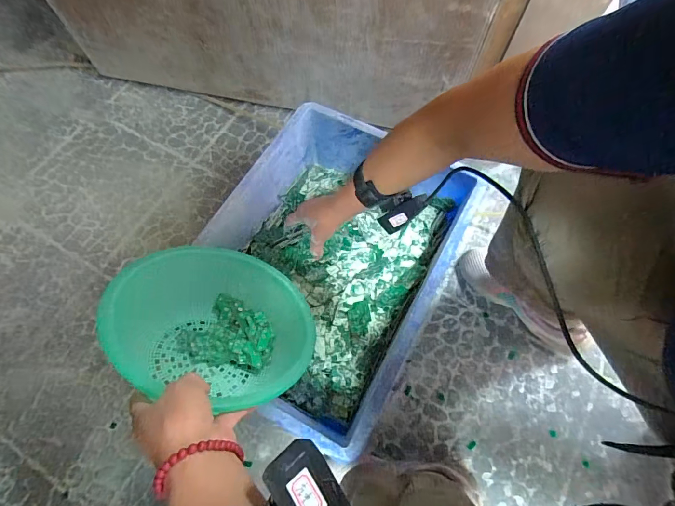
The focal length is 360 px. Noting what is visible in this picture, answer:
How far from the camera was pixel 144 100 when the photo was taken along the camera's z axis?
903mm

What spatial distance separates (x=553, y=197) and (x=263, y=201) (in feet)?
1.586

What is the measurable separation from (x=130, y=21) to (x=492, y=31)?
707 mm

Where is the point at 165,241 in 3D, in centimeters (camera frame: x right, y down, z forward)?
(-35.1, -2.4, 74.1)

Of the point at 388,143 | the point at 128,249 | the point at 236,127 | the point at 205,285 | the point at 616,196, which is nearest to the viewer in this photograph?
the point at 616,196

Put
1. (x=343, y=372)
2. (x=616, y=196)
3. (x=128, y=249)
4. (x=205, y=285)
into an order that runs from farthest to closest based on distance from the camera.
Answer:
(x=128, y=249) > (x=343, y=372) > (x=205, y=285) > (x=616, y=196)

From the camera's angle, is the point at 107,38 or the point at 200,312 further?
the point at 107,38

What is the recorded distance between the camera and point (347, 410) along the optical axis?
56.6 centimetres

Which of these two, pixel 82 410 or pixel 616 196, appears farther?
pixel 82 410

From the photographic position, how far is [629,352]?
13.13 inches

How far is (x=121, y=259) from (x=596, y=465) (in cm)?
91.9

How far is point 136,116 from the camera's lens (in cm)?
88.3

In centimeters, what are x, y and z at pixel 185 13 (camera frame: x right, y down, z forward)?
(-29.0, -45.9, 69.7)

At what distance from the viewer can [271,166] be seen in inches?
24.86

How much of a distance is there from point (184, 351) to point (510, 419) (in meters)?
0.525

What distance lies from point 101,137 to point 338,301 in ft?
2.326

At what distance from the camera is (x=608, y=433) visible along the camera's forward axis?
599 millimetres

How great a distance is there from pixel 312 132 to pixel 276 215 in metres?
0.177

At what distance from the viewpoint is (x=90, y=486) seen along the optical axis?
57.9 centimetres

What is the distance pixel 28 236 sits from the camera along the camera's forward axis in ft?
2.488

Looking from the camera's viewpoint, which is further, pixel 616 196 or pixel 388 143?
pixel 388 143

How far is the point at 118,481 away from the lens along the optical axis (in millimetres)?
584

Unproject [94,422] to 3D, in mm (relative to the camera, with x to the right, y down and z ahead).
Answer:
(-410, 285, 613)
